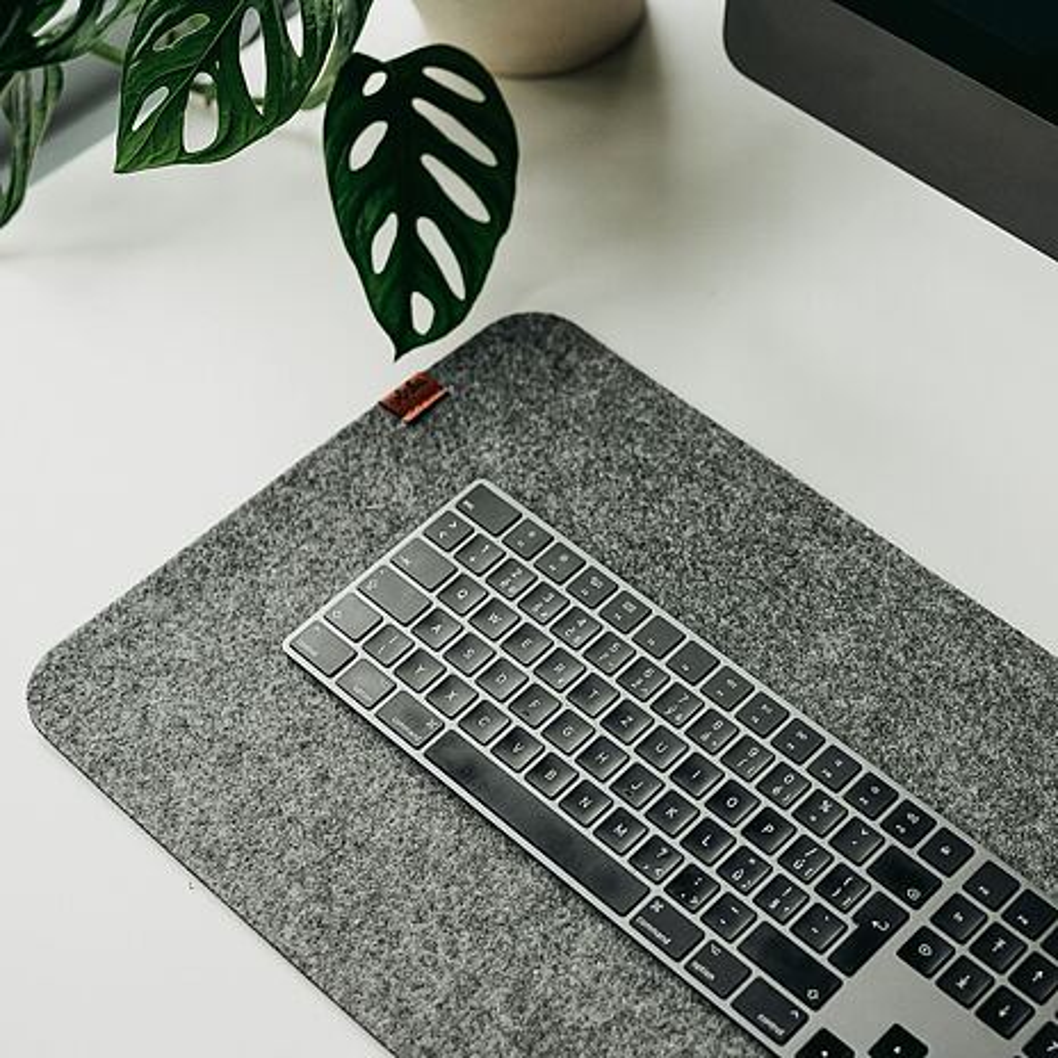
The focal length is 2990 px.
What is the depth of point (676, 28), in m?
1.15
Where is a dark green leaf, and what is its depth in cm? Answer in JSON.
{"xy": [420, 183], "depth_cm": 104.6}
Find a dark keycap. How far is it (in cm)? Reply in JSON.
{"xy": [536, 824], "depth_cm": 94.5}
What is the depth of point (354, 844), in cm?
95.1
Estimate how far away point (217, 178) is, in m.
1.12
